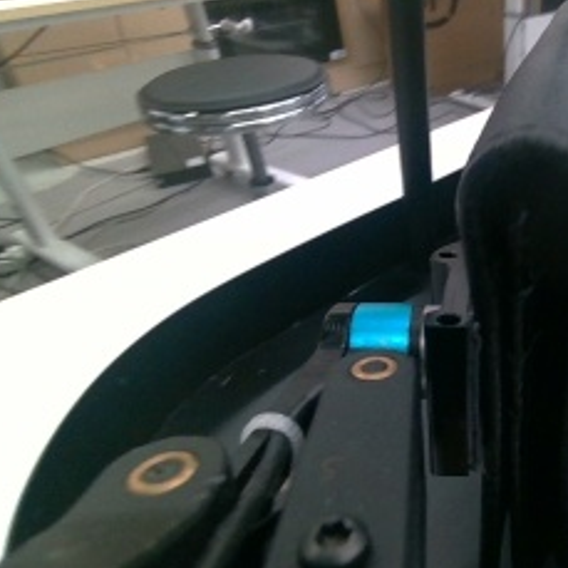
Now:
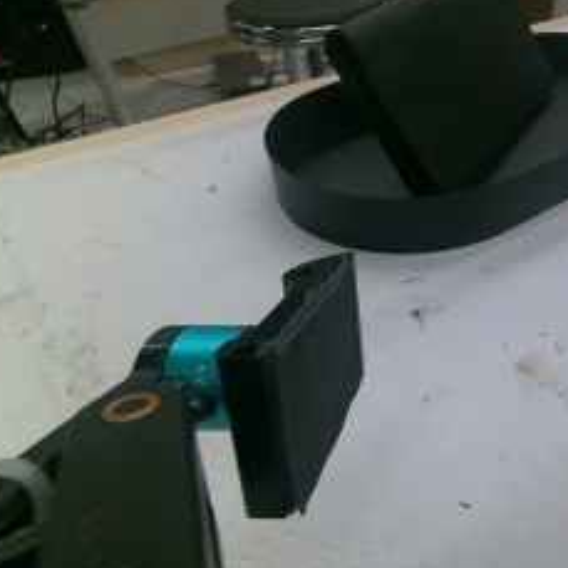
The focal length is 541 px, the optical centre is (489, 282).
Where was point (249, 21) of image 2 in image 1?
[166, 108]
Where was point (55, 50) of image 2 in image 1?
out of view
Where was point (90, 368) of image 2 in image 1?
out of view
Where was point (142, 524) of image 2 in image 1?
on the gripper
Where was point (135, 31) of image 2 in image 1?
[41, 123]
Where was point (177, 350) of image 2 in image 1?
on the gripper
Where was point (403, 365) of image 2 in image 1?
out of view
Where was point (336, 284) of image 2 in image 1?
on the gripper
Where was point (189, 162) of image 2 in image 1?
out of view
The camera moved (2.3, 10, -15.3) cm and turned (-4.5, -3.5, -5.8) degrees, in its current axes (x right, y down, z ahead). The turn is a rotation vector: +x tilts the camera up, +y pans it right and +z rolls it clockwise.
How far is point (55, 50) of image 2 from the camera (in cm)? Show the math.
Match in image 1: out of view, so can't triangulate
Depth by eye ~ 187.8 cm
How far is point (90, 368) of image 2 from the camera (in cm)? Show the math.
Match in image 1: out of view, so can't triangulate
Depth by eye ~ 19.5 cm
